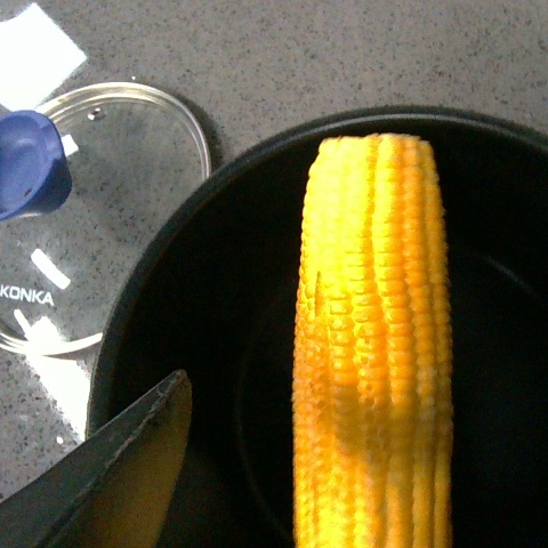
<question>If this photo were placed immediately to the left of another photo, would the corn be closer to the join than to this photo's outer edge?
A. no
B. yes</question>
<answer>B. yes</answer>
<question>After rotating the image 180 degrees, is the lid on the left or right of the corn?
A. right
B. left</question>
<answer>A. right</answer>
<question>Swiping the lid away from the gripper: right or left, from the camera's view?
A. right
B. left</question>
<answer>B. left</answer>
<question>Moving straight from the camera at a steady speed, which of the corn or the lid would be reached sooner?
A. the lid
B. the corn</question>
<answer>B. the corn</answer>
